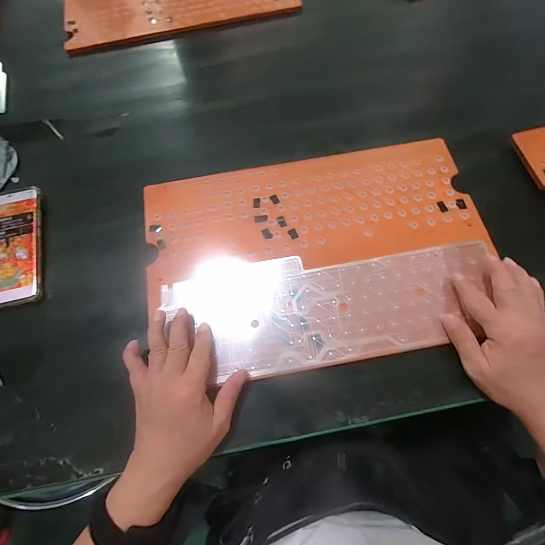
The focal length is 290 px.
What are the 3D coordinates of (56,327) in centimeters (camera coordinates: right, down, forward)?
(-26.9, 6.9, 36.0)

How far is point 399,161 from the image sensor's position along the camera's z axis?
1.343 feet

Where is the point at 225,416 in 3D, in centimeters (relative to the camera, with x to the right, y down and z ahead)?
(-4.7, 14.3, 28.9)

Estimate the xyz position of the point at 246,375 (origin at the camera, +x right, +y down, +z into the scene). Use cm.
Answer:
(-2.8, 11.0, 31.0)

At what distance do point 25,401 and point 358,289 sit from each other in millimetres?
401

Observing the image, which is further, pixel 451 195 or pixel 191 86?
pixel 191 86

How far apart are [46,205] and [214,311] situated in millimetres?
280

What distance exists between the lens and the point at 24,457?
0.309 m

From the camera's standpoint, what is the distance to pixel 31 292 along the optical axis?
356 mm

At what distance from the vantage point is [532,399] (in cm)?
26.8

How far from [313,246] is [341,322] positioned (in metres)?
0.101

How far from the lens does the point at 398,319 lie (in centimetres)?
33.4

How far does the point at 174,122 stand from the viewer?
0.486 meters

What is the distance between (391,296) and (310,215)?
0.144 metres

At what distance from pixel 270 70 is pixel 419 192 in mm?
359

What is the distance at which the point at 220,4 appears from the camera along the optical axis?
20.89 inches

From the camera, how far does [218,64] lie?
511mm

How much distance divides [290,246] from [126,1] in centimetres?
58.4

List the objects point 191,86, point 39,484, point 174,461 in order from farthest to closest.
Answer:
1. point 191,86
2. point 39,484
3. point 174,461

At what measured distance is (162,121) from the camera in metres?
0.477

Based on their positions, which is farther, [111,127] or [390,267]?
[111,127]

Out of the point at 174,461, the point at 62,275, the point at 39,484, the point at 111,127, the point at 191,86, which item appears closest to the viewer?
the point at 174,461

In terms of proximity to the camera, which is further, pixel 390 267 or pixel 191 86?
pixel 191 86
